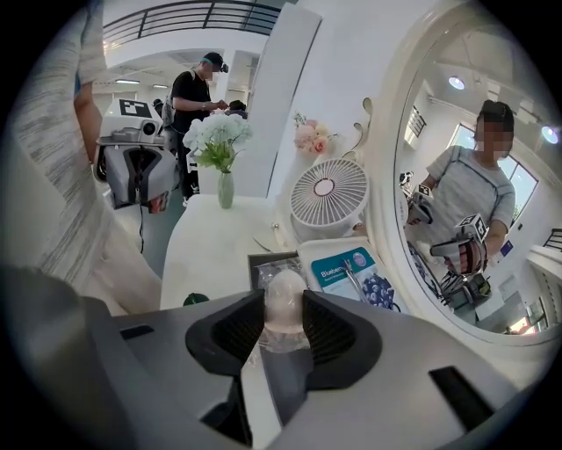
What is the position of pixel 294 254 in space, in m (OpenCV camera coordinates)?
(0.016, 0.040, 0.187)

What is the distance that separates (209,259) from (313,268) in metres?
0.25

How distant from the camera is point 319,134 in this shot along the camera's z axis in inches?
13.10

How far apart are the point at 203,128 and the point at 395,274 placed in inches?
17.74

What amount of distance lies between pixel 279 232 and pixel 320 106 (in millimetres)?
535

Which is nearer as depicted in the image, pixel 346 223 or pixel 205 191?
pixel 346 223

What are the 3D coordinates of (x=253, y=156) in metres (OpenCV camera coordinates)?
(-0.228, -0.535, 0.925)

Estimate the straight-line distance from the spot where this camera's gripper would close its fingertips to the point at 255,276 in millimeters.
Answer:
55

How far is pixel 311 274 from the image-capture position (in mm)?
159

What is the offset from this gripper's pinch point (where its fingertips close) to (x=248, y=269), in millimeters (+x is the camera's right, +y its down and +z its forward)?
(-36, 1, 51)

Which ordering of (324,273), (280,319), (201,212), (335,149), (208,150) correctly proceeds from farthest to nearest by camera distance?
(201,212) → (335,149) → (208,150) → (324,273) → (280,319)

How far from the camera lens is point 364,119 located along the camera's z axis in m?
0.21

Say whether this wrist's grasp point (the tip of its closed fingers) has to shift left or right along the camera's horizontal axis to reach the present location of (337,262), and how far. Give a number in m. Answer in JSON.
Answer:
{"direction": "right", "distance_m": 0.084}

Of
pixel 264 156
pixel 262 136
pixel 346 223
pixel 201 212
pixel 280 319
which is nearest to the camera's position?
pixel 280 319

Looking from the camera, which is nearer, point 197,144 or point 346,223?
point 346,223

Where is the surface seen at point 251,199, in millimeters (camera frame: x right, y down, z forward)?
(-127, -109, 515)

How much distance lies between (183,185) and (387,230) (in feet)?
6.04

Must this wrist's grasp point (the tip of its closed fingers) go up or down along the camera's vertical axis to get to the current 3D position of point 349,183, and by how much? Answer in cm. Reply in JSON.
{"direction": "up", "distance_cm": 12.4}

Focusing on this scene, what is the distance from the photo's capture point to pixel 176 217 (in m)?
1.29

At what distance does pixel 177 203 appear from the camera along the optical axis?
57.35 inches

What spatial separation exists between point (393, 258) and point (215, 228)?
42.7cm

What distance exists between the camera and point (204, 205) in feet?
1.39

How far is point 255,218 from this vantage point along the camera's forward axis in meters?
0.44

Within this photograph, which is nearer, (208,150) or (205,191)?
(208,150)

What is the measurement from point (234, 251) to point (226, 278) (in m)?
0.07

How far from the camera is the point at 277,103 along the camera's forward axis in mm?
681

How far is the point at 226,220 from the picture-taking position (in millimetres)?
401
